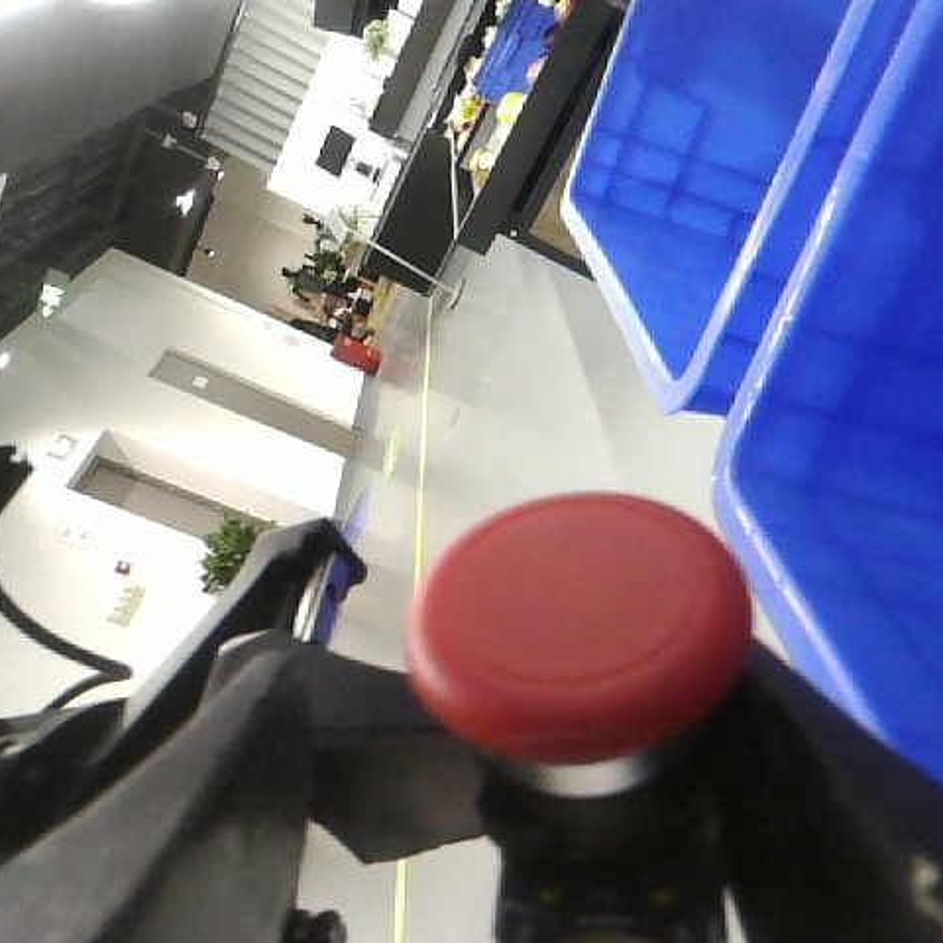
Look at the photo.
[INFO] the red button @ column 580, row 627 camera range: 9.9 centimeters
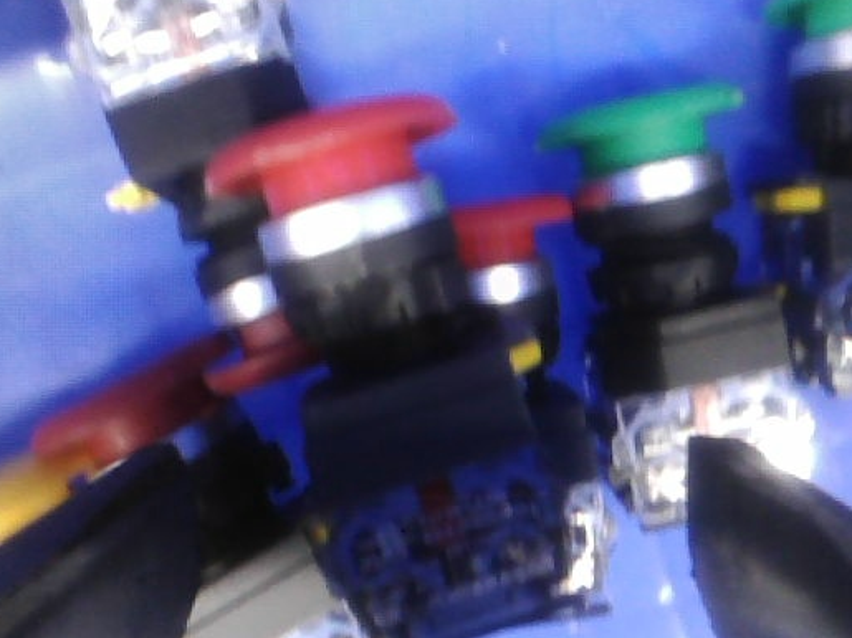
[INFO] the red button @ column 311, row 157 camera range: 11.2 centimeters
